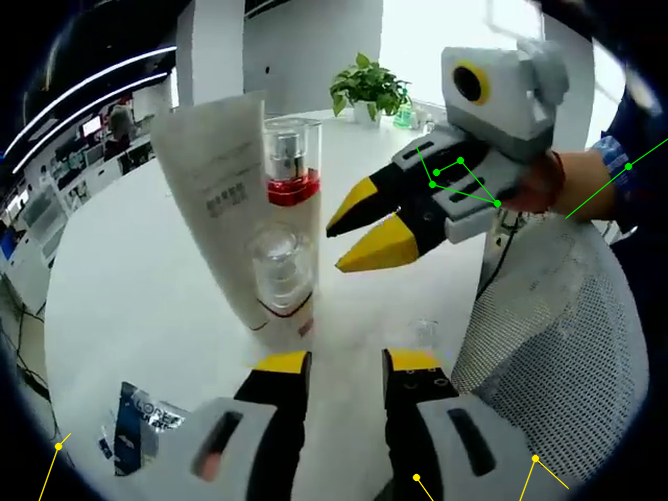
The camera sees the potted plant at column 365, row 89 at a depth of 31.1 inches.
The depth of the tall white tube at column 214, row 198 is 3.4 inches.
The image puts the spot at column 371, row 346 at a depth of 7.4 inches.
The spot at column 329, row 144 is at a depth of 25.3 inches.
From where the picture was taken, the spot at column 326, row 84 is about 86.9 inches away.
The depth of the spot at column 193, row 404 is 4.8 inches.
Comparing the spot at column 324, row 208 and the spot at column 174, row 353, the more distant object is the spot at column 324, row 208.
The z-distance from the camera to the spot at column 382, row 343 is 7.5 inches.
